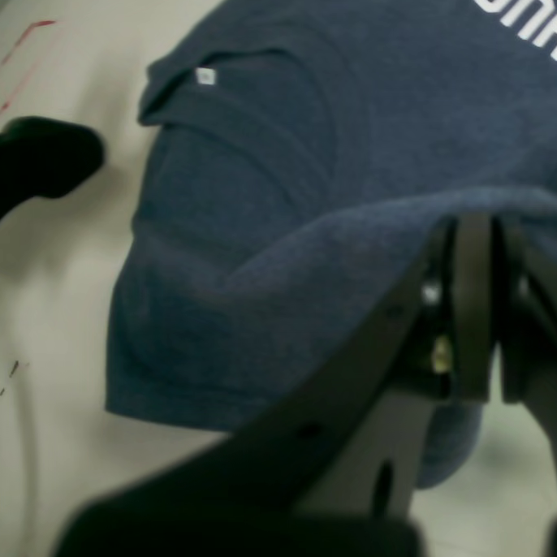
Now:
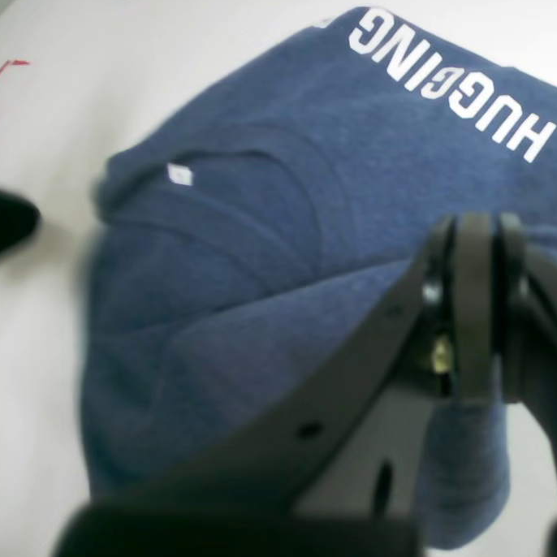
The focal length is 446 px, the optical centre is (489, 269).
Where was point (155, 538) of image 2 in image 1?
on the gripper
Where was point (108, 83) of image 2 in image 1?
[127, 29]
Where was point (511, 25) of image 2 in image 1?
out of view
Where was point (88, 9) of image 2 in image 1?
out of view
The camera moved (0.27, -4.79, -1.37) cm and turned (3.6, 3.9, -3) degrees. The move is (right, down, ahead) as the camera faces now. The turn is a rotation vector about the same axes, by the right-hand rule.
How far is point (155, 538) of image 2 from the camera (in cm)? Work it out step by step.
In image 1: it moves with the camera, so can't triangulate
Estimated depth ≈ 4.0 cm
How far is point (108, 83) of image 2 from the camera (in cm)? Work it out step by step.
In image 1: (127, 29)
Lens distortion: too large to triangulate
Estimated depth ≈ 46.7 cm
